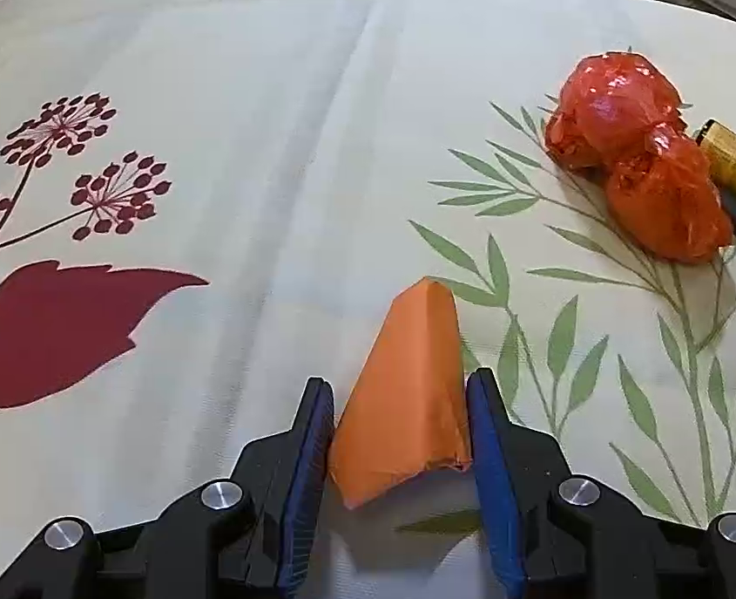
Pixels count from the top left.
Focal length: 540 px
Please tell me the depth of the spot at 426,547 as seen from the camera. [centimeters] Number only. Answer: 11.0
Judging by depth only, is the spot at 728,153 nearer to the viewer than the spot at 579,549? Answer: no
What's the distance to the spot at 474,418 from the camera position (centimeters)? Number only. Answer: 10.6
